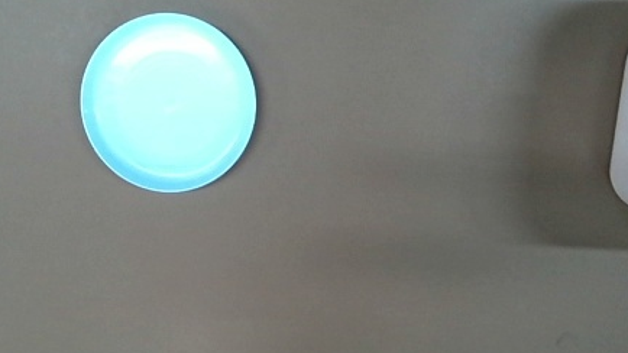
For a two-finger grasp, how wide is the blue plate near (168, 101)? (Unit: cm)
Maybe 18.6 cm.
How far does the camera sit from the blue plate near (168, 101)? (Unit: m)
Depth: 0.597 m.
